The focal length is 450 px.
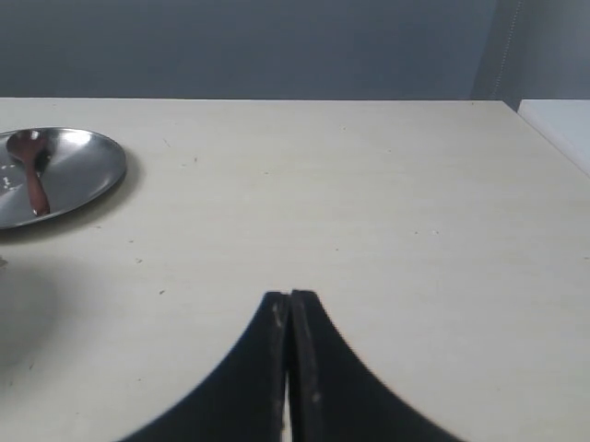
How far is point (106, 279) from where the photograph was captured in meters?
0.361

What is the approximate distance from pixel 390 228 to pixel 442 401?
17.2 centimetres

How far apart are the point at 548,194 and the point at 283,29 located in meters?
0.577

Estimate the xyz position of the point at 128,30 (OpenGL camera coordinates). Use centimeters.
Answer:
(-30.1, 31.3, -83.7)

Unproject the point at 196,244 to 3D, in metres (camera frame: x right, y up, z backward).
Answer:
(-0.085, -0.037, -0.398)

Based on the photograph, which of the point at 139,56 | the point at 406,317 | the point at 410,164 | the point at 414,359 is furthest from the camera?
the point at 139,56

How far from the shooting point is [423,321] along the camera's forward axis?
33.6cm

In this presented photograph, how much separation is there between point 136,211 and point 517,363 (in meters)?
0.341

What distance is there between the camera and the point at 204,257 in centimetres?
38.5

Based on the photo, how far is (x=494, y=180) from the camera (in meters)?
0.500

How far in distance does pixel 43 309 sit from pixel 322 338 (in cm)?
31.2

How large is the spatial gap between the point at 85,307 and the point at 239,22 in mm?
660

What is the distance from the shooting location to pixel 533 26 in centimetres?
91.7

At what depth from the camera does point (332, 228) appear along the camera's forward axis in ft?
1.385

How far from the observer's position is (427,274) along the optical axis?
37.6cm

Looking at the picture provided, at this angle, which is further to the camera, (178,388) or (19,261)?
(19,261)

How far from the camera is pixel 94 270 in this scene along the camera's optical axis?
1.211ft

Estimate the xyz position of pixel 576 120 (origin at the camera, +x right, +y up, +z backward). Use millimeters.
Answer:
(373, 108, -605)

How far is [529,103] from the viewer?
2.113 ft

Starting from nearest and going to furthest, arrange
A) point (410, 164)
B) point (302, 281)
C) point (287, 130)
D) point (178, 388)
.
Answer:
point (178, 388), point (302, 281), point (410, 164), point (287, 130)

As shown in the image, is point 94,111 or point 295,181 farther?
point 94,111

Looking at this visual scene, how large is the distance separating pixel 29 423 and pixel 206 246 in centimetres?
17.6

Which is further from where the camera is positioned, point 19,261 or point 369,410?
point 19,261
